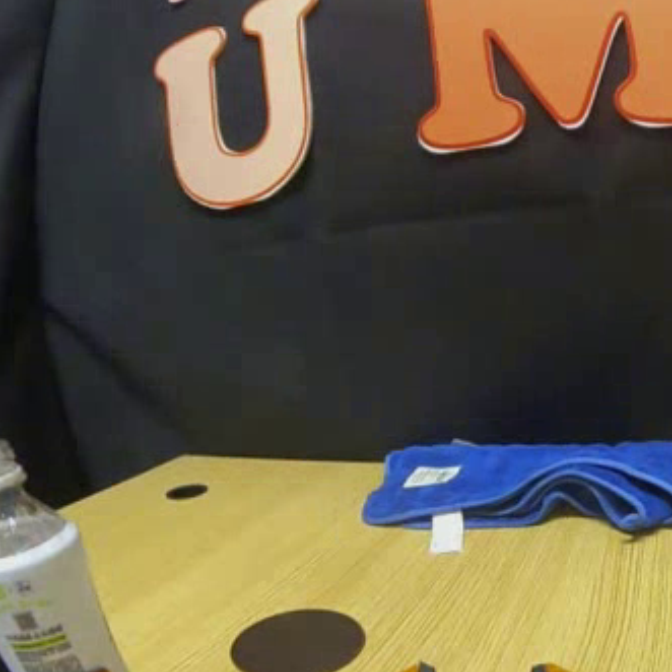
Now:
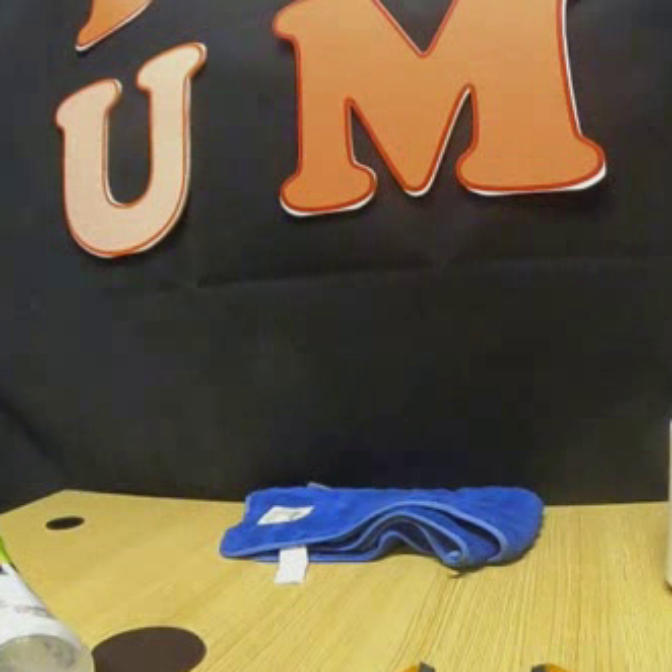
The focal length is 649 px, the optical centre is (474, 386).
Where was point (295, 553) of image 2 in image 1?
[449, 519]
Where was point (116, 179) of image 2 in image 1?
[229, 127]
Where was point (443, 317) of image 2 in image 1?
[607, 260]
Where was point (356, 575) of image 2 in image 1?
[519, 542]
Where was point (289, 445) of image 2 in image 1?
[438, 400]
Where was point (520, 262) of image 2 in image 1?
out of view
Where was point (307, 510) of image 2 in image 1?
[456, 470]
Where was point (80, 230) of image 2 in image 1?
[191, 183]
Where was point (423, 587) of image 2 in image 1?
[597, 554]
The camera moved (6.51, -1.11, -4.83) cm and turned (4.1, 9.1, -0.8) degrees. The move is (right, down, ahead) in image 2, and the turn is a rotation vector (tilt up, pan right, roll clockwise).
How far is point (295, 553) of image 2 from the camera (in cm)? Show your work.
In image 1: (449, 519)
Lens distortion: too large to triangulate
Estimated depth ≈ 63.6 cm
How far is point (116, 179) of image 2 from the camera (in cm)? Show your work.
In image 1: (229, 127)
Lens distortion: too large to triangulate
Estimated depth ≈ 77.0 cm
